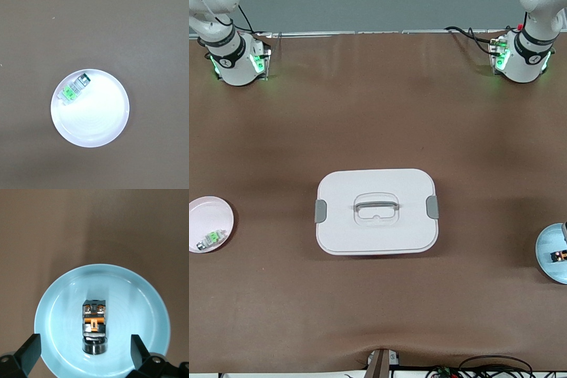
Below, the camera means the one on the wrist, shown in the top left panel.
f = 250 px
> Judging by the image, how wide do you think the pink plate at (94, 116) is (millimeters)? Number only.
186
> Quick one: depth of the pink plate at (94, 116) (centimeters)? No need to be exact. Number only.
60
